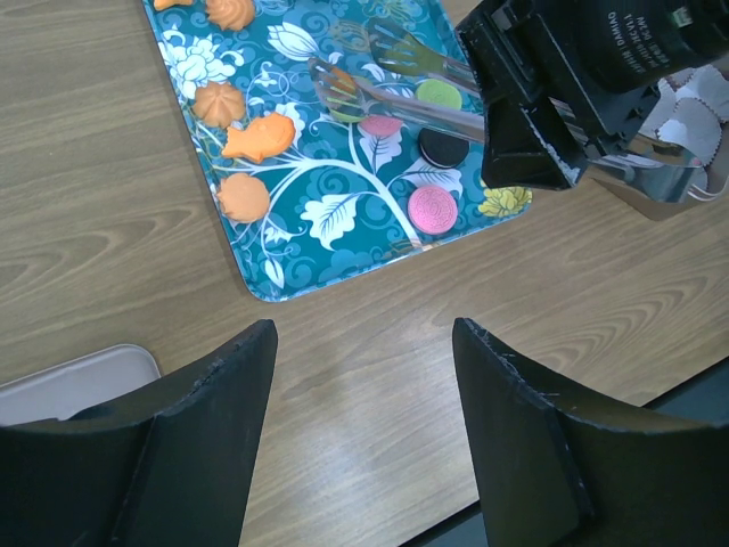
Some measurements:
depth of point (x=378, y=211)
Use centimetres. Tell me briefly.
Measured from the camera, point (x=378, y=211) is 37.9 centimetres away.

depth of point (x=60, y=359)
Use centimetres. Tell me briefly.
Measured from the camera, point (x=60, y=359) is 30.7 centimetres away.

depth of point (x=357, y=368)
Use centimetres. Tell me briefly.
Measured from the camera, point (x=357, y=368) is 34.8 centimetres away.

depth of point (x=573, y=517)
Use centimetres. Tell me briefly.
Measured from the camera, point (x=573, y=517) is 6.7 centimetres away.

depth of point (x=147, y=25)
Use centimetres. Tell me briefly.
Measured from the camera, point (x=147, y=25) is 37.8 centimetres away.

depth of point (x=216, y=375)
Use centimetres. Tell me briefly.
Measured from the camera, point (x=216, y=375) is 9.5 centimetres away.

